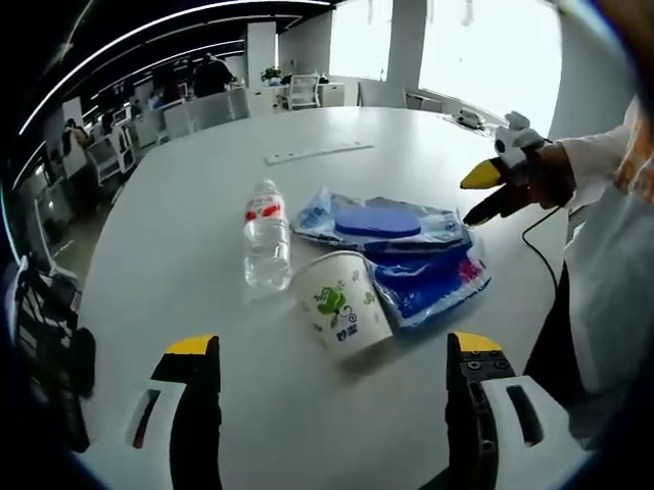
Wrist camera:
[request] How wide do my fingers need to spread to hold the paper cup?
[reply] Close to 6.3 cm.
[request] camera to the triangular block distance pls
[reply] I can't see the triangular block here.
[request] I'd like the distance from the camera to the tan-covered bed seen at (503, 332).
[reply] I don't see any tan-covered bed in this image.
